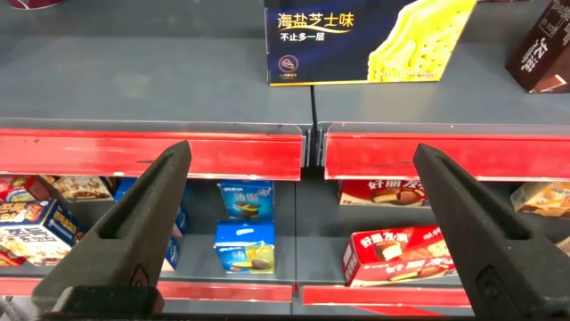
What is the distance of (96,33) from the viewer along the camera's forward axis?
0.33 meters

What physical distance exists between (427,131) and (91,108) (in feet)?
0.92

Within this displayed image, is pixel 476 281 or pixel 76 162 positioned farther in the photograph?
pixel 76 162

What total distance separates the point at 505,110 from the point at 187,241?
0.56 meters

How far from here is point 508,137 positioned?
0.22m

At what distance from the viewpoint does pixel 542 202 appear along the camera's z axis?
1.927 ft

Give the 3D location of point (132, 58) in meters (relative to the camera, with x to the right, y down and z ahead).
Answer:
(-0.157, -0.105, 0.299)

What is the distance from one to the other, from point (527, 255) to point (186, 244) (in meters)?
0.59

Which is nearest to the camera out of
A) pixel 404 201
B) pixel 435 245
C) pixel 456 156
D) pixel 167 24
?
pixel 456 156

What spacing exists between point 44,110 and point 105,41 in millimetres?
116

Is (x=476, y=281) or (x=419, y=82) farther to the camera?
(x=419, y=82)

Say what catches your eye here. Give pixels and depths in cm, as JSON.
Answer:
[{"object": "dark snack box", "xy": [365, 40], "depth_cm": 23.2}]

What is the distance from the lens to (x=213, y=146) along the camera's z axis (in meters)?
0.23

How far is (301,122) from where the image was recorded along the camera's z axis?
23.2 centimetres

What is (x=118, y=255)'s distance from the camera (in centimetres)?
7.1

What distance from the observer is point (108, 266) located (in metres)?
0.07

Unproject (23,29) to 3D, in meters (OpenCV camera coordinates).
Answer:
(-0.305, -0.153, 0.339)

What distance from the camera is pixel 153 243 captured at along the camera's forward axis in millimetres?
87
